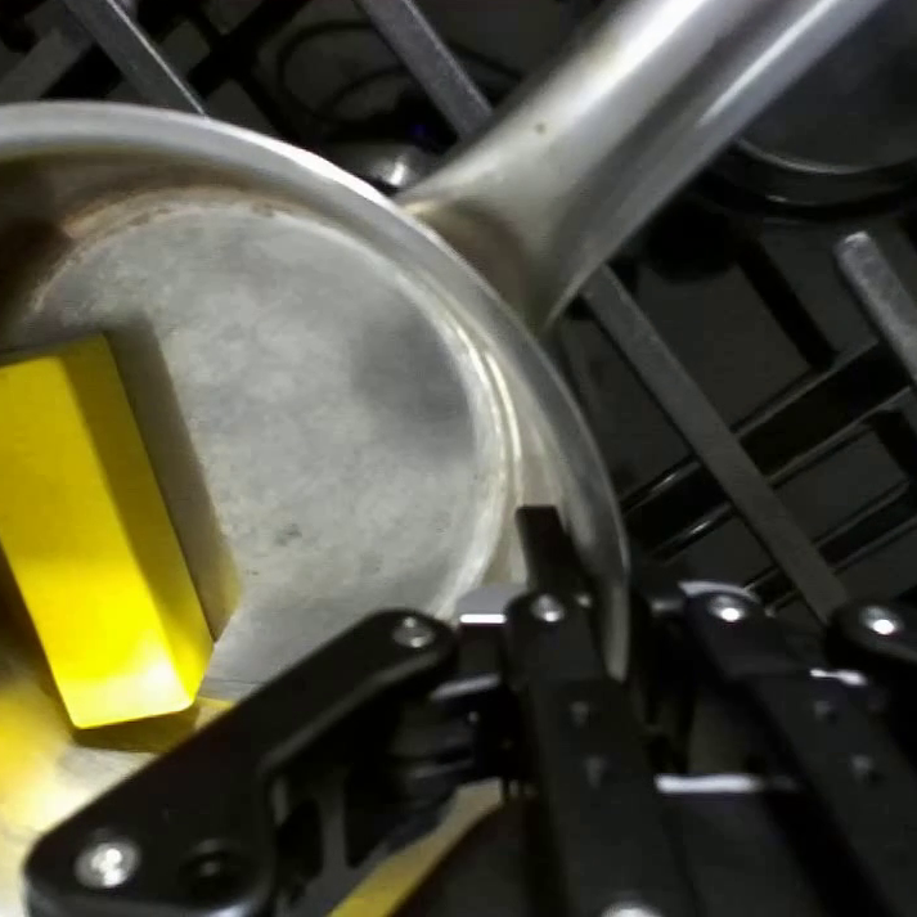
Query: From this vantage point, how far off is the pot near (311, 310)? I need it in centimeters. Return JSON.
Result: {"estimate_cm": 21.1}
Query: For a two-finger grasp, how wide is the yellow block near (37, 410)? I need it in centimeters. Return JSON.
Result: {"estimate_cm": 3.6}
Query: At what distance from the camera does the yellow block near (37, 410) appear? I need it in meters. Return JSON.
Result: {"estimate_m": 0.196}
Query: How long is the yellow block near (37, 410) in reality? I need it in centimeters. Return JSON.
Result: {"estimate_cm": 8.4}
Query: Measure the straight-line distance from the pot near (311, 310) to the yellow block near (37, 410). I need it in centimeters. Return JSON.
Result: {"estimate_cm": 6.2}
